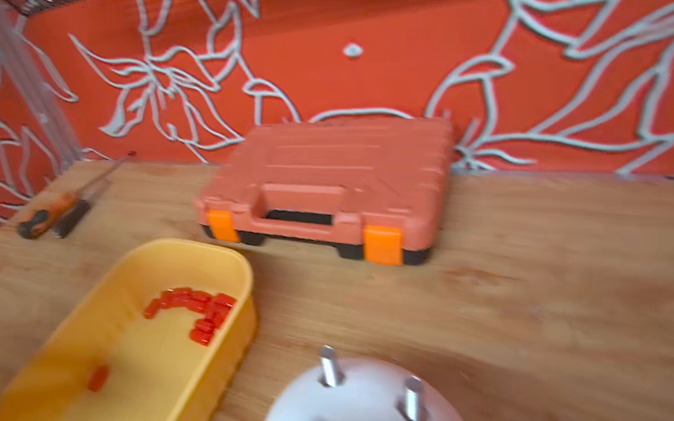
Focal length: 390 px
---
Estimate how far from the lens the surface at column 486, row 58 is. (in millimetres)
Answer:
approx. 485 mm
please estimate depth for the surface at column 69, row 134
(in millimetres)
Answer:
approx. 737 mm
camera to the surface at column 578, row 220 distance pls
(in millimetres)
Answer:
approx. 441 mm
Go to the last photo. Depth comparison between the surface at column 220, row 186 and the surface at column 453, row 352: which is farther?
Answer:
the surface at column 220, row 186
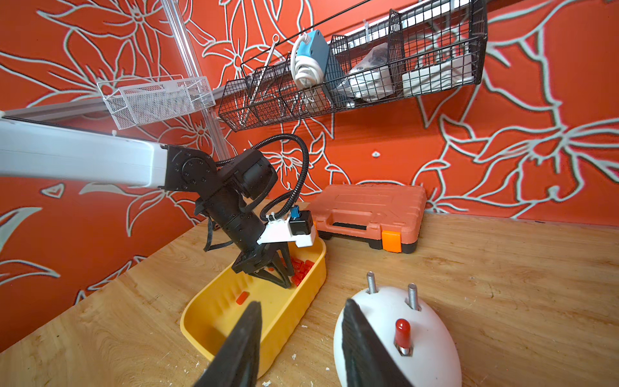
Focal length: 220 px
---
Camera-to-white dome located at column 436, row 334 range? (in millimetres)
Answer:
approx. 190 mm
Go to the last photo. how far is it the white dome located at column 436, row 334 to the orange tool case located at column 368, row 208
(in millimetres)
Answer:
approx. 318 mm
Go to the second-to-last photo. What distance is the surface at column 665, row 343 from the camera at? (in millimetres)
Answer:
approx. 335 mm
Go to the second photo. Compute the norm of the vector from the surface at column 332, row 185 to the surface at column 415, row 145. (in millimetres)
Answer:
approx. 247 mm
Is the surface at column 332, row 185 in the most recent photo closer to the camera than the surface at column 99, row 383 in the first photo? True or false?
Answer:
false
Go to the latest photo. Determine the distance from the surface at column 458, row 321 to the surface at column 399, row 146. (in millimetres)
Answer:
approx. 367 mm
